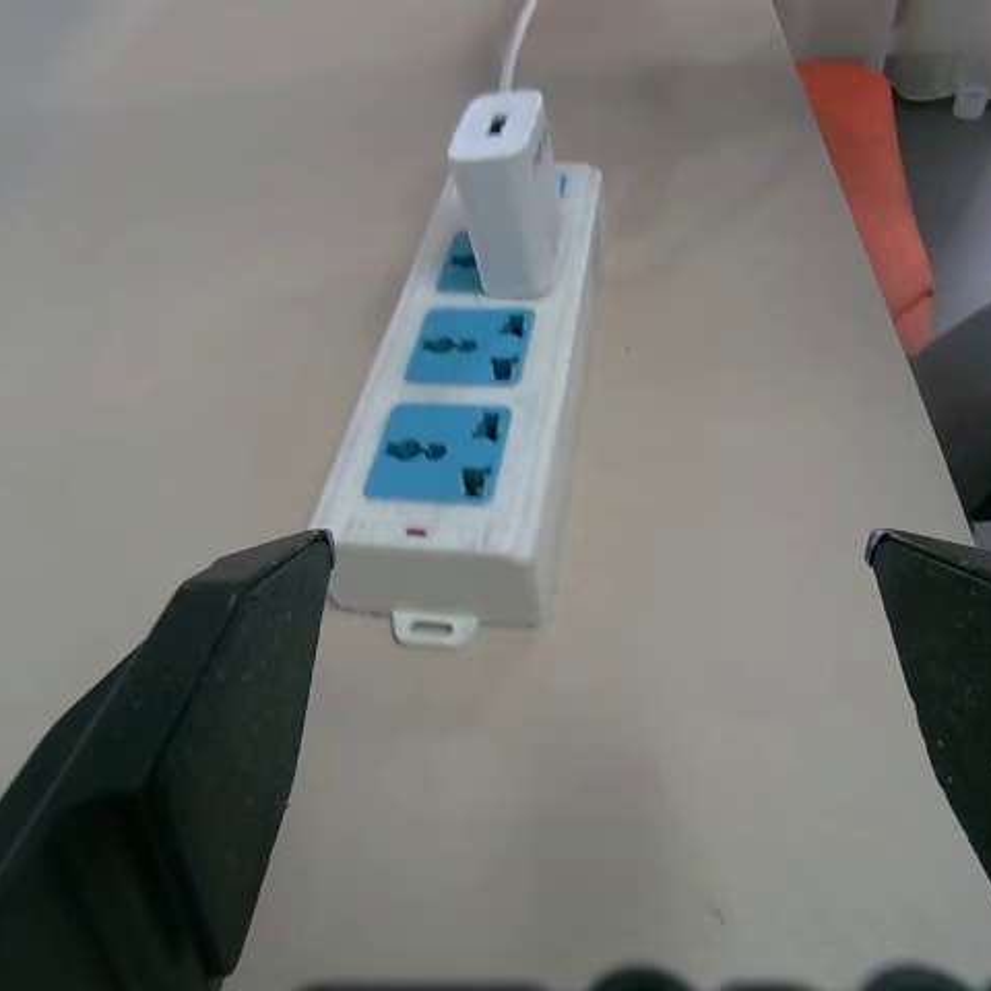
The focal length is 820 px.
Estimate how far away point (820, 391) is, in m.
0.249
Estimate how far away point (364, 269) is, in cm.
30.8
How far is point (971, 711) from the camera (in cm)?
8.1
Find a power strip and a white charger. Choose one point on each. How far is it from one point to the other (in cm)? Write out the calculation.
Power strip: pixel (442, 504), depth ~ 20.0 cm
White charger: pixel (502, 155), depth ~ 21.3 cm
Offset in the image plane ~ 9.3 cm
Depth offset = 21.3 - 20.0 = 1.3 cm
Distance = sqrt(offset in the image plane**2 + depth offset**2) = sqrt(9.3**2 + 1.3**2) = 9.4 cm
